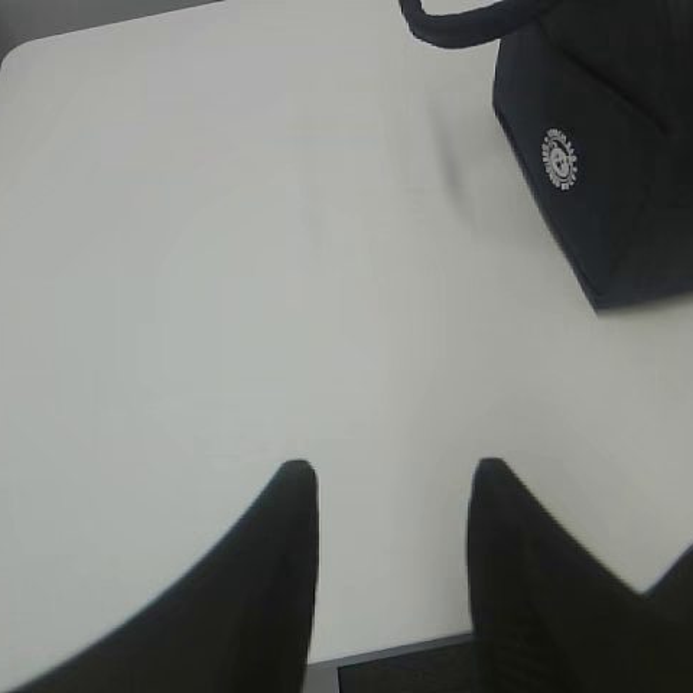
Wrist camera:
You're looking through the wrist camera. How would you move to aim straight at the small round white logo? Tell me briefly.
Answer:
Jog 97 millimetres to the right and 19 millimetres up.
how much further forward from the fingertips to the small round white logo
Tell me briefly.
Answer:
Approximately 307 millimetres.
